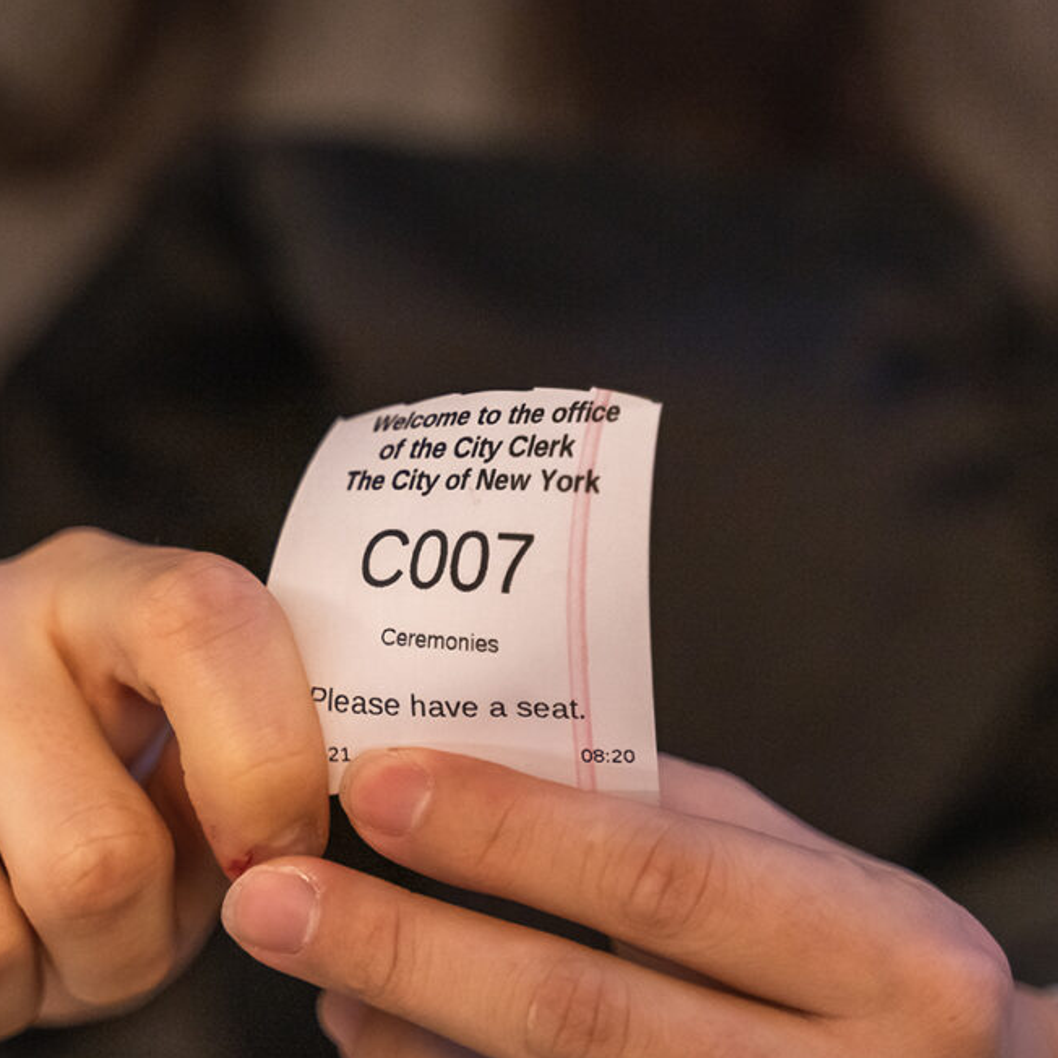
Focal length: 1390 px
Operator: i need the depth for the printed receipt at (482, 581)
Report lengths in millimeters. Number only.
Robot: 207
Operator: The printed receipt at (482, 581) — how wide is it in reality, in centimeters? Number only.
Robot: 5.8
